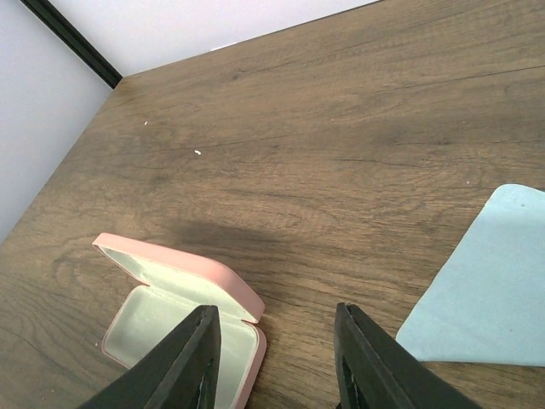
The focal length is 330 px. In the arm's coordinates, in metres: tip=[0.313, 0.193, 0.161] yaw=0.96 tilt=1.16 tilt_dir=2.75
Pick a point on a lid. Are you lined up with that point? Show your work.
Lid: at (207, 274)
Where the gripper would land, going straight down: (386, 397)
Offset right in the picture ≈ -0.080 m
Offset up in the picture ≈ 0.061 m
Picture right, in the arm's axes = (cos(yaw), sin(yaw)) = (cos(0.96), sin(0.96)) = (0.574, 0.819)
Picture up, in the arm's axes = (-sin(yaw), cos(yaw)) = (-0.819, 0.574)
Move = offset right * picture right + offset up * picture up = -0.080 * (0.574, 0.819) + 0.061 * (-0.819, 0.574) = (-0.096, -0.031) m
Goal = tip + move = (0.313, 0.193) + (-0.096, -0.031) = (0.217, 0.162) m
Distance to move = sqrt((-0.096)^2 + (-0.031)^2) = 0.101 m
Lined up (within 0.02 m)? 0.101 >= 0.02, so no
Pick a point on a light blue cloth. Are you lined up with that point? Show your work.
Light blue cloth: at (479, 313)
Where the gripper would land, going straight down: (386, 397)
Offset right in the picture ≈ 0.063 m
Offset up in the picture ≈ 0.041 m
Picture right, in the arm's axes = (cos(yaw), sin(yaw)) = (cos(0.96), sin(0.96)) = (0.574, 0.819)
Picture up, in the arm's axes = (-sin(yaw), cos(yaw)) = (-0.819, 0.574)
Move = offset right * picture right + offset up * picture up = 0.063 * (0.574, 0.819) + 0.041 * (-0.819, 0.574) = (0.003, 0.075) m
Goal = tip + move = (0.313, 0.193) + (0.003, 0.075) = (0.316, 0.268) m
Distance to move = sqrt(0.003^2 + 0.075^2) = 0.075 m
Lined up (within 0.02 m)? 0.075 >= 0.02, so no
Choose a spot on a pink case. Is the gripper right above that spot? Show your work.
Pink case: at (180, 280)
Where the gripper would land, going straight down: (386, 397)
Offset right in the picture ≈ -0.143 m
Offset up in the picture ≈ 0.089 m
Picture right, in the arm's axes = (cos(yaw), sin(yaw)) = (cos(0.96), sin(0.96)) = (0.574, 0.819)
Picture up, in the arm's axes = (-sin(yaw), cos(yaw)) = (-0.819, 0.574)
Move = offset right * picture right + offset up * picture up = -0.143 * (0.574, 0.819) + 0.089 * (-0.819, 0.574) = (-0.155, -0.066) m
Goal = tip + move = (0.313, 0.193) + (-0.155, -0.066) = (0.158, 0.127) m
Distance to move = sqrt((-0.155)^2 + (-0.066)^2) = 0.168 m
Lined up (within 0.02 m)? 0.168 >= 0.02, so no
